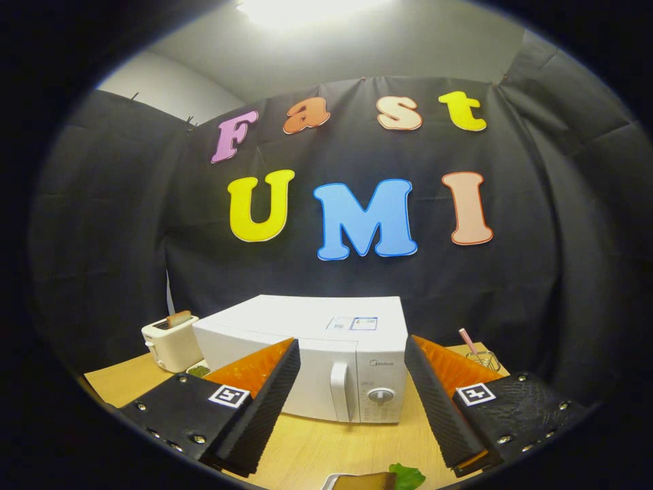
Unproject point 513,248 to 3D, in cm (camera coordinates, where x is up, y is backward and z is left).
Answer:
(-0.6, -53.8, -60.5)

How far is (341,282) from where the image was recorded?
0.748 meters

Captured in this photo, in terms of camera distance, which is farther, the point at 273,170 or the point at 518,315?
the point at 273,170

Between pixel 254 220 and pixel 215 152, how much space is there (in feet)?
1.712

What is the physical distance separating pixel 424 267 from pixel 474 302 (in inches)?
8.92

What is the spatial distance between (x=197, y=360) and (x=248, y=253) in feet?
1.665

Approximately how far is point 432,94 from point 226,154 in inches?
39.49

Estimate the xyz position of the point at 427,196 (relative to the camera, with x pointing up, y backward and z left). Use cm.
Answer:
(19.1, -67.5, -33.3)

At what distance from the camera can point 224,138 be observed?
946mm

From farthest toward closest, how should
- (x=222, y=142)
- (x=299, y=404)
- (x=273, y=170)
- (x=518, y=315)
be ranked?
(x=222, y=142), (x=273, y=170), (x=518, y=315), (x=299, y=404)

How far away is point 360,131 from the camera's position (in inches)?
29.82

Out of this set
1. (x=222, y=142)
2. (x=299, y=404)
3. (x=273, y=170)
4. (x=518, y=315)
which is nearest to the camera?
(x=299, y=404)

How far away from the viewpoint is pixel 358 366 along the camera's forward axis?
0.869 ft

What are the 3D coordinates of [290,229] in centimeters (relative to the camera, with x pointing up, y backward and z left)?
(6.8, -81.2, 13.5)

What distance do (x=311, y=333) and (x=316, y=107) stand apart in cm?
99.9

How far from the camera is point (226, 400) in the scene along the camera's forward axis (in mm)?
60

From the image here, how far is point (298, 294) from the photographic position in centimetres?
78.9

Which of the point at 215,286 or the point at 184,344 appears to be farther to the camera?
the point at 215,286

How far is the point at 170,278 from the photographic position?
3.158 feet

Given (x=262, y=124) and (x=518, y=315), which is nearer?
(x=518, y=315)

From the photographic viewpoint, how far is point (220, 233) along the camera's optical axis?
0.896 meters

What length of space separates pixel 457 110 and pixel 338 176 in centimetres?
62.0

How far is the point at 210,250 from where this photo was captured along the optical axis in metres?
0.904
